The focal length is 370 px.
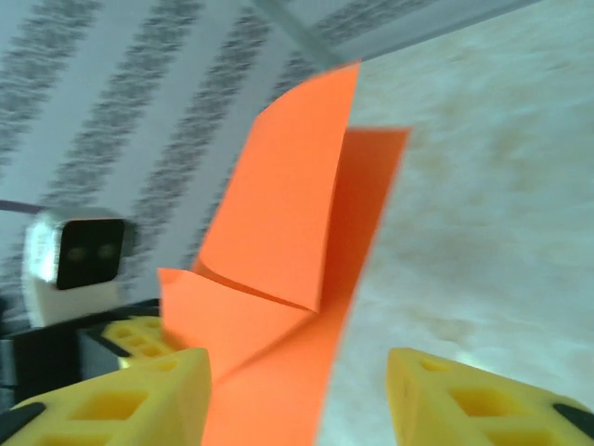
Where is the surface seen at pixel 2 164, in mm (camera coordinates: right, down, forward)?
(-447, -94, 547)

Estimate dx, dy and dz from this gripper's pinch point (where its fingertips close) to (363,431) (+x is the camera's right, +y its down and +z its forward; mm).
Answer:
(69, 181, 290)

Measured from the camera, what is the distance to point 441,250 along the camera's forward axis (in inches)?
16.08

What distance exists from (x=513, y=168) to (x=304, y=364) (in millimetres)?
355

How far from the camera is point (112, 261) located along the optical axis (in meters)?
0.205

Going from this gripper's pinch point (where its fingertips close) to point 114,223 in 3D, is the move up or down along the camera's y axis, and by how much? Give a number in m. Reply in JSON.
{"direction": "up", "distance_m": 0.037}

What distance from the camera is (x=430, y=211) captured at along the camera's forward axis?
0.443 meters

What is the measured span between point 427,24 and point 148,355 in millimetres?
679

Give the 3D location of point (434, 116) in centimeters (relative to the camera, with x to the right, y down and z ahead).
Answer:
(19.3, -15.5, 51.1)

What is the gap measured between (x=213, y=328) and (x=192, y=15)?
25.72 inches

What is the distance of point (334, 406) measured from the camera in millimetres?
427

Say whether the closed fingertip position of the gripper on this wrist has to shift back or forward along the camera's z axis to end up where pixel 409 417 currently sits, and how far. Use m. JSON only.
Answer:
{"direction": "back", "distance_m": 0.017}

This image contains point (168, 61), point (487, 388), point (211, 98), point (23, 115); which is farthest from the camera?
point (211, 98)

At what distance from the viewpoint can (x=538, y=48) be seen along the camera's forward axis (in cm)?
42.6

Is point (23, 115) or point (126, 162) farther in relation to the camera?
point (126, 162)

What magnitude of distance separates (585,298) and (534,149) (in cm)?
16.4

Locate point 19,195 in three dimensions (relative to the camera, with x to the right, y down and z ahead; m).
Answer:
(-0.437, -0.049, 0.566)

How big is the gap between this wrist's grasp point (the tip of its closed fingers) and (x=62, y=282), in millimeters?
151

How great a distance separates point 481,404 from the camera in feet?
0.233

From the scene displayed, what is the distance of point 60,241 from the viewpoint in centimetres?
17.8

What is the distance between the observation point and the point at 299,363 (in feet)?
0.444

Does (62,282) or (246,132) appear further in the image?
(246,132)

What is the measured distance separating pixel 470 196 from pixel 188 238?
20.82 inches

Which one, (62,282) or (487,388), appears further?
(62,282)

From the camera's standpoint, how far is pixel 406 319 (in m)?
0.404

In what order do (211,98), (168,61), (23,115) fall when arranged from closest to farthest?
(23,115)
(168,61)
(211,98)

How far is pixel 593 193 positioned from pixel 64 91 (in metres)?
0.700
